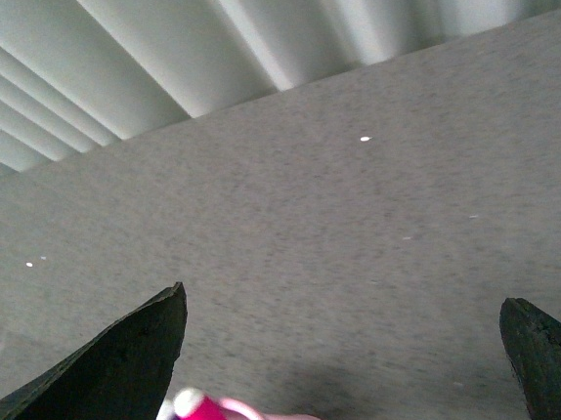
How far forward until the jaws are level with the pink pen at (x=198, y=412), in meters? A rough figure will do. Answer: 0.04
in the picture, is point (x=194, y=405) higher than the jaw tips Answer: No.
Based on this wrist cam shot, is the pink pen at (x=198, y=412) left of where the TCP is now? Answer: Yes.
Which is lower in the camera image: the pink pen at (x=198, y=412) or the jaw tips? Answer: The pink pen at (x=198, y=412).
